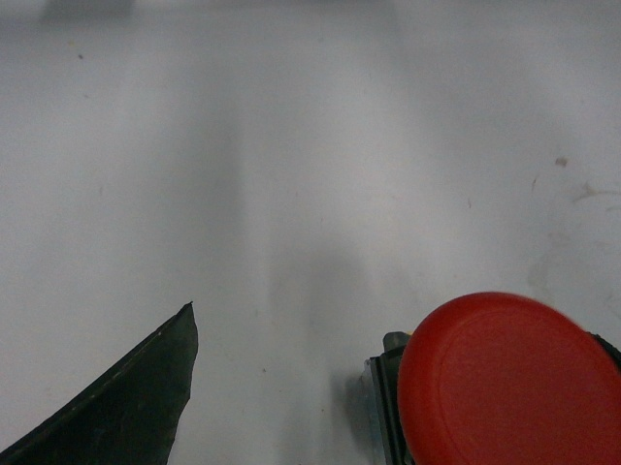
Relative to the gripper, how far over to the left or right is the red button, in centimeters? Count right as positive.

+2.2

